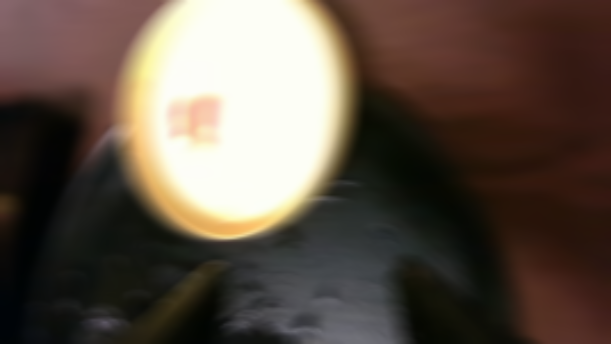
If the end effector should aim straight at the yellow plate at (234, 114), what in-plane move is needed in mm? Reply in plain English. 52 mm to the left and 14 mm up should do it.
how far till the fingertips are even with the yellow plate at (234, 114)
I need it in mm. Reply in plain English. About 154 mm along the axis.
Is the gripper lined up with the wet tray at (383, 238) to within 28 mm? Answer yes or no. no
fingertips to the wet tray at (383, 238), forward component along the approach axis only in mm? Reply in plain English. 87 mm in the pointing direction.
